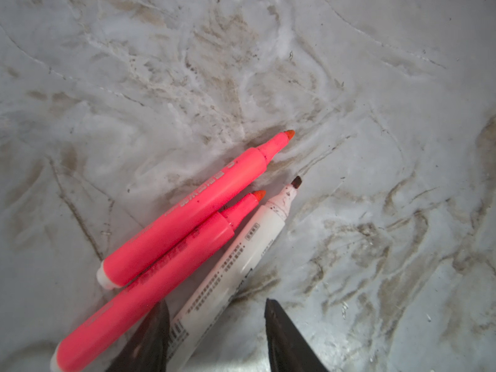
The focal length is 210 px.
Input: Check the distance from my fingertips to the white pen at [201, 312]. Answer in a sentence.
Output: The Euclidean distance from the gripper fingertips to the white pen at [201, 312] is 0.3 in.
